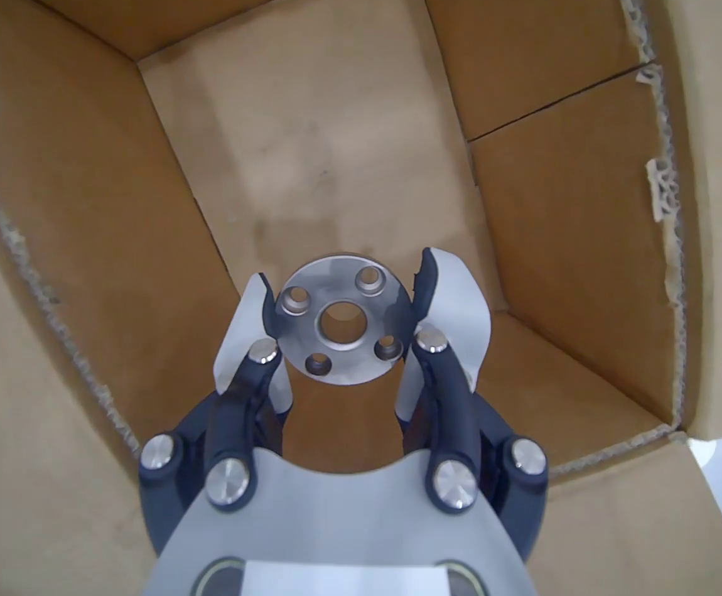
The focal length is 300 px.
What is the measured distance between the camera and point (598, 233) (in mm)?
130

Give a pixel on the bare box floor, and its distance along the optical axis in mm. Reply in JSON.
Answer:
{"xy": [312, 143], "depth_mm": 218}

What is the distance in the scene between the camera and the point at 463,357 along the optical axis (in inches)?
3.65

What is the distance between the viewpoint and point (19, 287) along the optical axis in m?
0.10

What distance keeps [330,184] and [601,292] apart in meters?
0.19

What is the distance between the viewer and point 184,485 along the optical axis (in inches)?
2.63

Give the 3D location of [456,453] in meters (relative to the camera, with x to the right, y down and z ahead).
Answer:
(0.020, 0.033, 0.064)

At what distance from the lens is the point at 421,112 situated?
21.5 cm

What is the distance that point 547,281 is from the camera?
0.631 feet

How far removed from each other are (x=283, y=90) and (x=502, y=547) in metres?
0.26

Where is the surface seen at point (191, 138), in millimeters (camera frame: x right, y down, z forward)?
(-131, -122, 213)

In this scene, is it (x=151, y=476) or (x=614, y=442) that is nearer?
(x=151, y=476)

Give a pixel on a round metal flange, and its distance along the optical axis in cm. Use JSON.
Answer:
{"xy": [331, 279], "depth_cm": 11.0}

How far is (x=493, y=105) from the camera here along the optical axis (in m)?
0.15

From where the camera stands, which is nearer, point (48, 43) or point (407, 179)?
point (48, 43)

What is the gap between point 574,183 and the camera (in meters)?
0.13

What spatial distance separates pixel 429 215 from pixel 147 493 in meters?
0.23

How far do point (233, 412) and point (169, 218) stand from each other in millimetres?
190

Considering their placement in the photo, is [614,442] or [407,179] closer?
[614,442]
